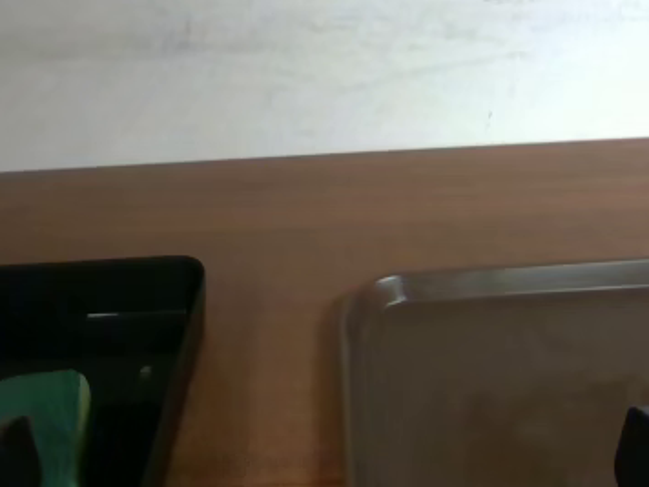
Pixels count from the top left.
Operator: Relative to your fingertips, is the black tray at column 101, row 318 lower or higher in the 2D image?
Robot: Higher.
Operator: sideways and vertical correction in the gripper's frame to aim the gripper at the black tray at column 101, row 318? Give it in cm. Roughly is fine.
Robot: 15 centimetres to the left; 15 centimetres down.
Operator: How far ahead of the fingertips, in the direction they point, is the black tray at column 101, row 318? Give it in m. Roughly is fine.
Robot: Approximately 0.25 metres.
